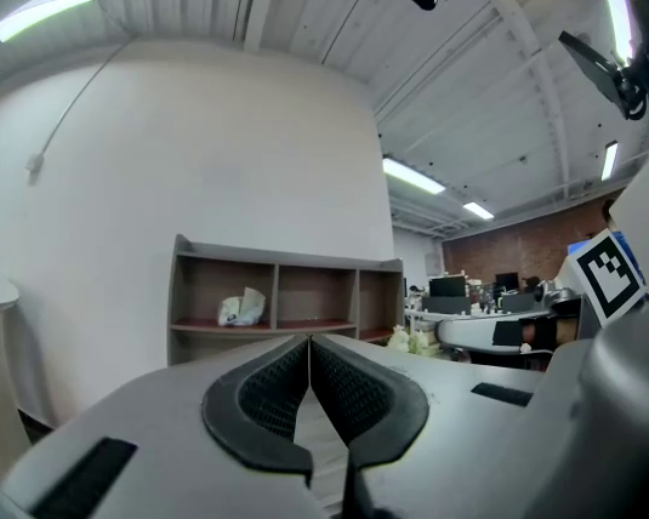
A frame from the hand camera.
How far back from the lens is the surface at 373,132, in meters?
~1.091m.

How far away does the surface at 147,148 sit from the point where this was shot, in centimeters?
~47.6cm.

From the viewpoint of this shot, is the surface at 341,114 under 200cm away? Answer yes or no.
Yes.

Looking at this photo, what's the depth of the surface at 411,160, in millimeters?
~2349mm.

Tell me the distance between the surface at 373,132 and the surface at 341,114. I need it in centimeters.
~25.7cm.

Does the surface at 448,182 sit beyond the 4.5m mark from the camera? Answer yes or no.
No.

